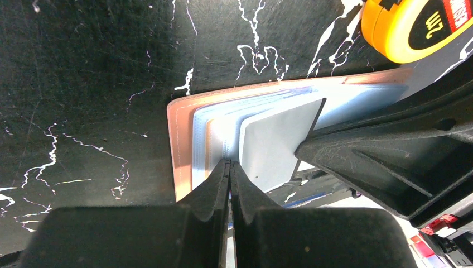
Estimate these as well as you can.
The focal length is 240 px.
- lateral correction for the yellow tape measure: Right 7.5 cm.
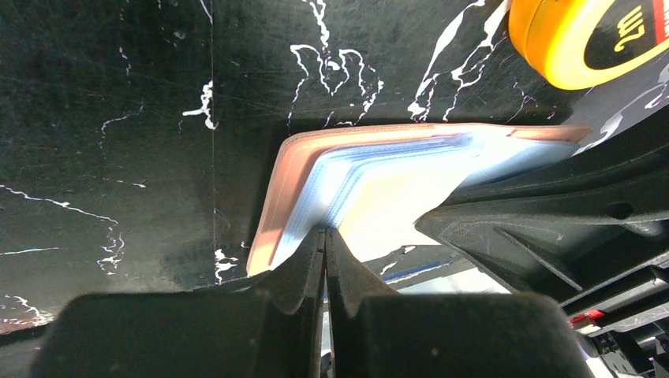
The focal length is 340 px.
- lateral correction for the round yellow tape measure: Right 6.5 cm.
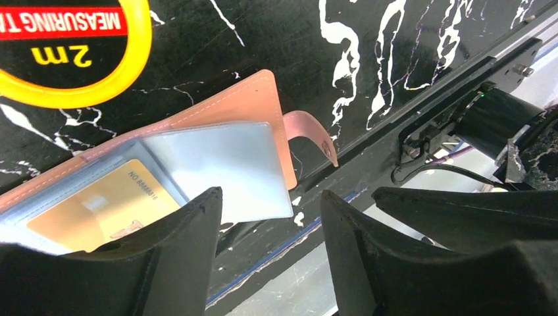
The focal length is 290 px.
- lateral correction for the gold credit card: Left 7.4 cm.
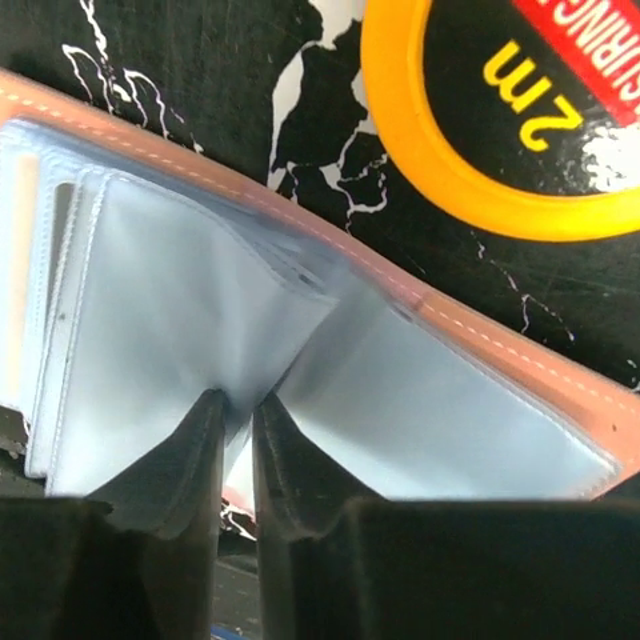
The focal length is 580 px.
- lateral correction for the yellow tape measure near (578, 116): Right 4.4 cm.
